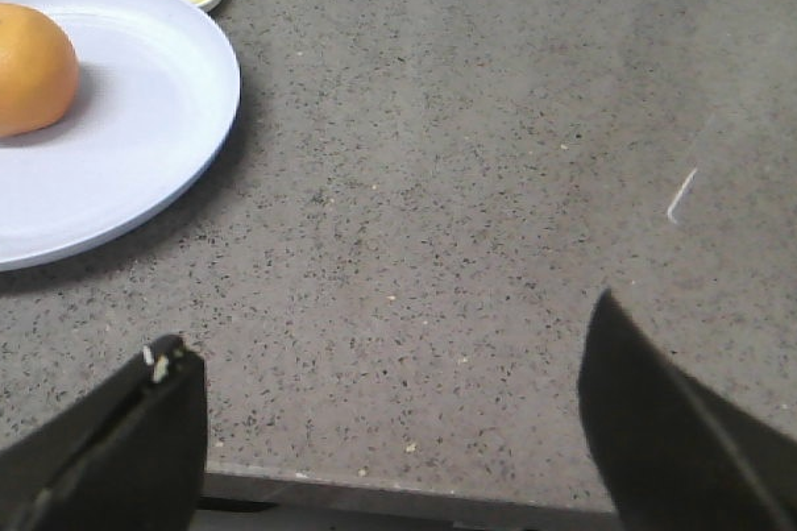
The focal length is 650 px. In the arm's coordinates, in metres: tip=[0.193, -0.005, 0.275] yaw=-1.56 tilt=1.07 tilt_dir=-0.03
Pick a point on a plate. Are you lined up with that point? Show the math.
Plate: pixel (46, 194)
Spot straight below the gripper: below the image
Gap right in the image ~ -0.168 m
Gap up in the image ~ 0.176 m
Image right, in the arm's axes = (cos(yaw), sin(yaw)) = (cos(-1.56), sin(-1.56)) = (0.011, -1.000)
Image up, in the arm's axes = (-sin(yaw), cos(yaw)) = (1.000, 0.011)
Move = gap right * image right + gap up * image up = -0.168 * (0.011, -1.000) + 0.176 * (1.000, 0.011) = (0.174, 0.170) m
New position = tip + move = (0.193, -0.005) + (0.174, 0.170) = (0.367, 0.165) m
Distance to move = sqrt(0.174**2 + 0.170**2) = 0.243 m
Lined up (within 0.02 m)? 0.243 >= 0.02, so no
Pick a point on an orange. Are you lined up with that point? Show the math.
Orange: pixel (17, 62)
Spot straight below the gripper: below the image
Gap right in the image ~ -0.176 m
Gap up in the image ~ 0.214 m
Image right, in the arm's axes = (cos(yaw), sin(yaw)) = (cos(-1.56), sin(-1.56)) = (0.011, -1.000)
Image up, in the arm's axes = (-sin(yaw), cos(yaw)) = (1.000, 0.011)
Move = gap right * image right + gap up * image up = -0.176 * (0.011, -1.000) + 0.214 * (1.000, 0.011) = (0.212, 0.178) m
New position = tip + move = (0.193, -0.005) + (0.212, 0.178) = (0.405, 0.173) m
Distance to move = sqrt(0.212**2 + 0.178**2) = 0.277 m
Lined up (within 0.02 m)? 0.277 >= 0.02, so no
